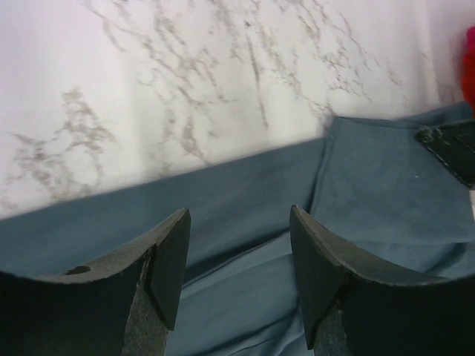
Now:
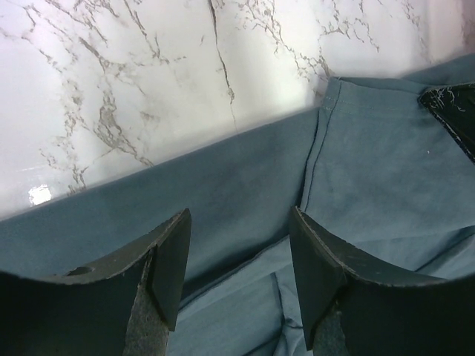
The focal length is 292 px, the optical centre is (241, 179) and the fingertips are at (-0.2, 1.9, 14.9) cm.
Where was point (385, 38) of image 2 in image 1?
[375, 94]
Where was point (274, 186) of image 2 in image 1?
[294, 188]
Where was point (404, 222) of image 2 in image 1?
[397, 229]
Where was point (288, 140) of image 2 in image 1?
[304, 157]
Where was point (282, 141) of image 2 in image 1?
[299, 157]
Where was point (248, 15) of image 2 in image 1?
[278, 76]
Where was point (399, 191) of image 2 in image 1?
[392, 204]
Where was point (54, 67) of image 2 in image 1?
[162, 101]
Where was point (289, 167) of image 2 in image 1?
[304, 175]
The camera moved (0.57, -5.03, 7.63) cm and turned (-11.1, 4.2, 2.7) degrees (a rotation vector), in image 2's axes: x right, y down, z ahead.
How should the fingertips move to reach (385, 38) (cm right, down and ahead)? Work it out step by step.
Same point in image 1: (375, 94)
Lens distortion: small
Corrected for the turn = (375, 94) rotated by (11.1, -4.2, -2.7) degrees = (354, 26)
Parallax in x = 354 - 385 = -31 px
Pixels from centre = 354 - 241 = 113 px
Depth = (focal length · move right - pixels from centre · move ahead) / parallax = (292 · 0.57 - 113 · 7.63) / (-31) = (166.44 - 862.19) / (-31) = -695.75 / (-31) = 22.4 cm
Right of the camera ≈ 11.2 cm
Down from the camera ≈ -11.0 cm
Offset = (right, down, depth) - fingertips = (11.2, -11.0, 22.4) - (-0.2, 1.9, 14.9) = (11.4, -12.9, 7.5) cm
Between the fingers? no
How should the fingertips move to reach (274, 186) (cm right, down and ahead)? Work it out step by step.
Same point in image 1: (294, 188)
Lens distortion: small
Corrected for the turn = (294, 188) rotated by (11.1, -4.2, -2.7) degrees = (272, 129)
Parallax in y = 129 - 186 = -57 px
Pixels from centre = 129 - 179 = -50 px
Depth = (focal length · move down - pixels from centre · move ahead) / parallax = (292 · (-5.03) - (-50) · 7.63) / (-57) = (-1468.76 - (-381.5)) / (-57) = -1087.26 / (-57) = 19.1 cm
Right of the camera = (x - centre x) · depth / focal length = (274 - 241) · 19.1 / 292 = 2.2 cm
Down from the camera = (y - centre y) · depth / focal length = (186 - 179) · 19.1 / 292 = 0.5 cm
Offset = (right, down, depth) - fingertips = (2.2, 0.5, 19.1) - (-0.2, 1.9, 14.9) = (2.4, -1.4, 4.2) cm
Between the fingers? no
